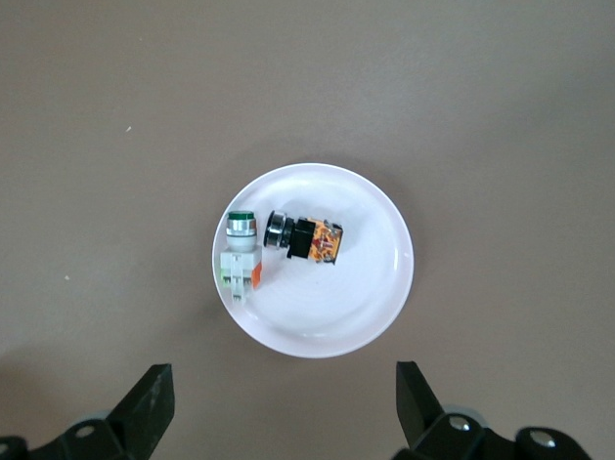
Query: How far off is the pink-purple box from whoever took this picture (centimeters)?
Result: Not found
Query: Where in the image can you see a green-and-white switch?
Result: <238, 258>
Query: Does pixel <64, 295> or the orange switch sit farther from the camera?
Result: Pixel <64, 295>
